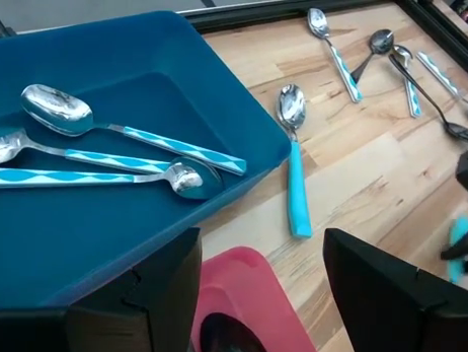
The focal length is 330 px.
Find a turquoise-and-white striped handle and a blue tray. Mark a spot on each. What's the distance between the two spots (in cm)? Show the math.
Turquoise-and-white striped handle: at (231, 163), depth ≈ 31.6 cm
Blue tray: at (10, 249), depth ≈ 23.5 cm
Gap across the image ≈ 17.2 cm
Depth gap = 31.6 − 23.5 = 8.1 cm
Total distance = √(gap across the image² + depth gap²) = √(17.2² + 8.1²) = 19.0 cm
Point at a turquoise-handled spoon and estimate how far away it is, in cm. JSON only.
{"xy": [64, 113], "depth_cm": 27.1}
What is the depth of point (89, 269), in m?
0.24
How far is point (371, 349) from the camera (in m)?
0.08
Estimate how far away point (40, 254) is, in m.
0.24
